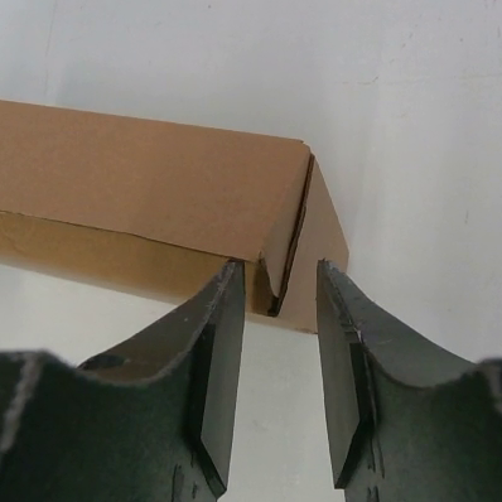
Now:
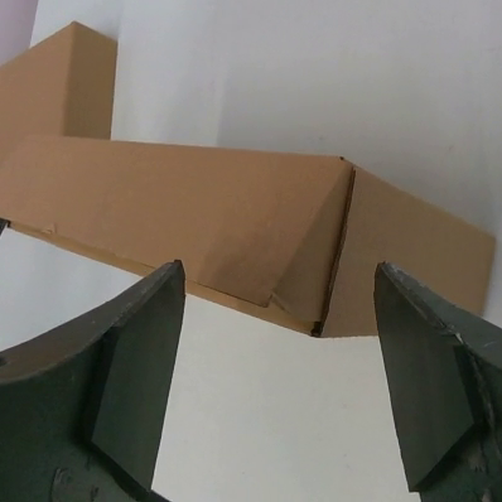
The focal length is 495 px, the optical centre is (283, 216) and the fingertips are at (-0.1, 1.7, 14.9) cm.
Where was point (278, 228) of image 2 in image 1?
[249, 194]
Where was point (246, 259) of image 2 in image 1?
[218, 220]
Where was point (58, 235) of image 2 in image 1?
out of view
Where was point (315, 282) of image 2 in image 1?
[281, 255]
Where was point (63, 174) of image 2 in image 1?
out of view
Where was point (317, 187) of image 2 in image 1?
[284, 162]
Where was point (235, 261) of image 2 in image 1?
[204, 222]
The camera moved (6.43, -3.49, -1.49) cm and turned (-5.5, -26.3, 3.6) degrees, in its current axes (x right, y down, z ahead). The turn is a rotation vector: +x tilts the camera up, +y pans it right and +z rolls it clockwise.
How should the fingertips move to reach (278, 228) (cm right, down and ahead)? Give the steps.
Match in image 1: (249, 194)
Lens distortion: small
Without the rotation = (249, 194) rotated by (5.5, 26.3, -3.6) degrees = (484, 136)
Parallax in x = 484 − 278 = 206 px
Pixels from centre = 484 − 283 = 201 px
Depth = (focal length × move right − pixels from centre × move ahead) ÷ parallax = (495 × 6.43 − 201 × (-1.49)) ÷ 206 = (3182.85 − (-299.49)) ÷ 206 = 3482.34 ÷ 206 = 16.9 cm
Right of the camera = (x − centre x) × depth ÷ focal length = (278 − 283) × 16.9 ÷ 495 = -0.2 cm
Down from the camera = (y − centre y) × depth ÷ focal length = (228 − 216) × 16.9 ÷ 495 = 0.4 cm
From the fingertips = (right, down, depth) − fingertips = (-0.2, 0.4, 16.9) − (-0.1, 1.7, 14.9) = (-0.1, -1.3, 2.0) cm
Would closing now pinch that exact spot? no
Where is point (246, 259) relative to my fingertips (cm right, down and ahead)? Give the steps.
Match in image 1: (218, 220)
Lens distortion: small
Without the rotation = (218, 220) rotated by (5.5, 26.3, -3.6) degrees = (451, 167)
Parallax in x = 451 − 246 = 205 px
Pixels from centre = 451 − 283 = 168 px
Depth = (focal length × move right − pixels from centre × move ahead) ÷ parallax = (495 × 6.43 − 168 × (-1.49)) ÷ 205 = (3182.85 − (-250.32)) ÷ 205 = 3433.17 ÷ 205 = 16.7 cm
Right of the camera = (x − centre x) × depth ÷ focal length = (246 − 283) × 16.7 ÷ 495 = -1.2 cm
Down from the camera = (y − centre y) × depth ÷ focal length = (259 − 216) × 16.7 ÷ 495 = 1.5 cm
From the fingertips = (right, down, depth) − fingertips = (-1.2, 1.5, 16.7) − (-0.1, 1.7, 14.9) = (-1.1, -0.2, 1.8) cm
Would closing now pinch that exact spot? maybe
